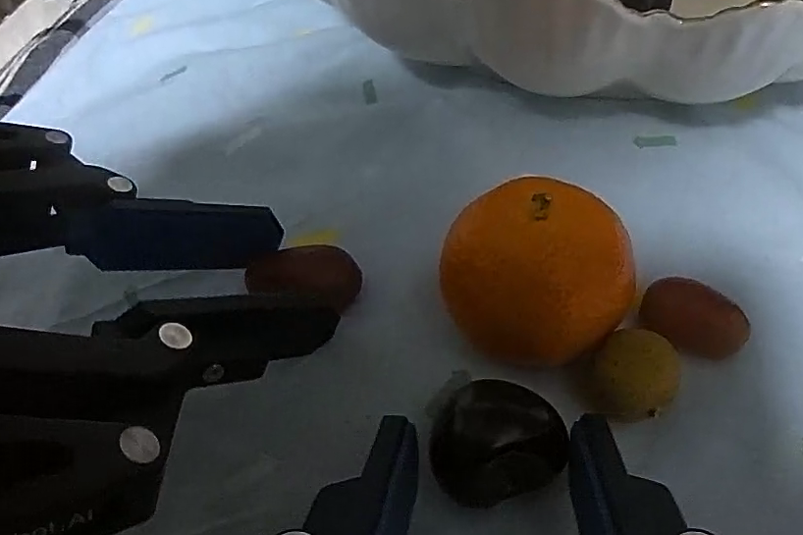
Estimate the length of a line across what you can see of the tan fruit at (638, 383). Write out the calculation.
Real size ≈ 2.0 cm
Opposite edges: (602, 344), (663, 410)
Size in the image = √((663 − 602)² + (410 − 344)²) = 90 px
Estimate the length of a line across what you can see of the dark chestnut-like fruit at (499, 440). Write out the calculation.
Real size ≈ 2.6 cm
Opposite edges: (499, 379), (499, 503)
Size in the image = 503 − 379 = 124 px
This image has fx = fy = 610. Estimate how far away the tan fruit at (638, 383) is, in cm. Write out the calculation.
Distance = focal length × real size ÷ size in the image = 610 × 2.0 ÷ 90 = 13.6 cm
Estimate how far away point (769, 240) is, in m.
0.170
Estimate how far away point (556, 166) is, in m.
0.188
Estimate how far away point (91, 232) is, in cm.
11.9
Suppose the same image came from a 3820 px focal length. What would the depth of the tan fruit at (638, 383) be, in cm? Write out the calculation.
Distance = focal length × real size ÷ size in the image = 3820 × 2.0 ÷ 90 = 84.9 cm
